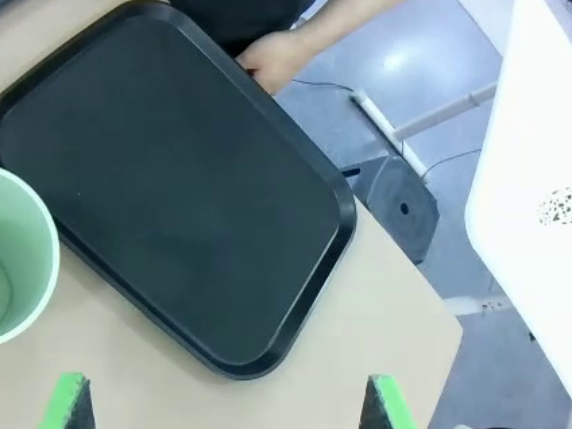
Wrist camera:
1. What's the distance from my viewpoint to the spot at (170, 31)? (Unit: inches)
about 18.9 inches
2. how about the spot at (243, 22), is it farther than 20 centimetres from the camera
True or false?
true
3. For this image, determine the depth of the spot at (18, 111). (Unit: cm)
about 36.5 centimetres
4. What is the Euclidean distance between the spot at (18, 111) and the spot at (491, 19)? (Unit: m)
about 3.721 metres
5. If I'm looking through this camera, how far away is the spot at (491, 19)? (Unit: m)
about 3.301 metres
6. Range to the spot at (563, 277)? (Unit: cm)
about 91.9 centimetres
